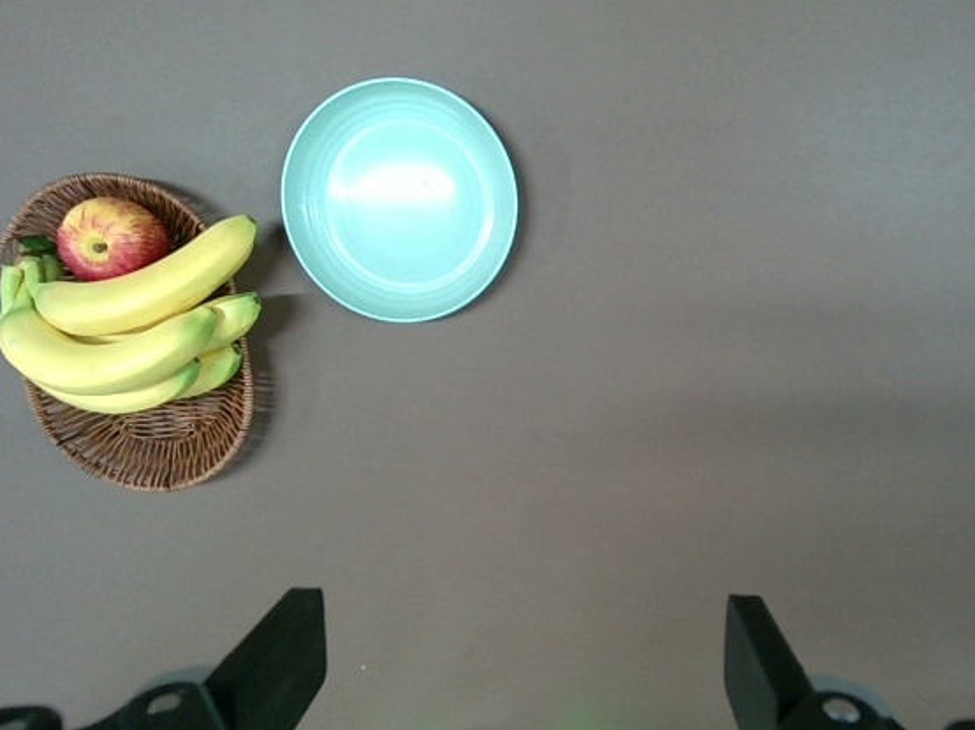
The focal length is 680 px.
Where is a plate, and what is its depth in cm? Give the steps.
Pixel: (396, 173)
Edges: (399, 78), (399, 321)
Span in pixels = 321 − 78 = 243 px
Real span ≈ 19.8 cm
Distance = focal length × real span ÷ span in pixels = 680 × 19.8 ÷ 243 = 55.4 cm
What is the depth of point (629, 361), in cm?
61.7
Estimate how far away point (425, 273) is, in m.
0.595
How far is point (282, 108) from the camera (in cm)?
57.4
